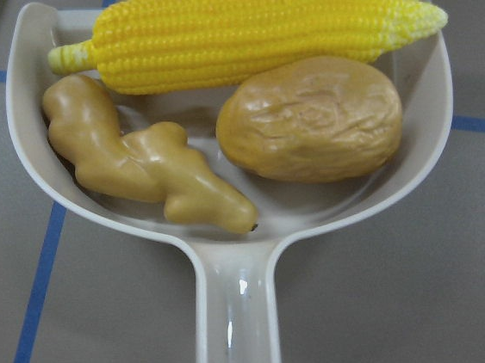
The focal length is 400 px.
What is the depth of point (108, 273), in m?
0.26
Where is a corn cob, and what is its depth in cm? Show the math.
Location: (151, 46)
Edges: (59, 47), (401, 47)
Size in the image = 401 − 59 = 342 px
Actual size ≈ 17.5 cm
Depth = focal length × actual size ÷ size in the image = 400 × 17.5 ÷ 342 = 20.5 cm
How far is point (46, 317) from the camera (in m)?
0.26
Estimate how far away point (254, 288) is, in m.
0.15
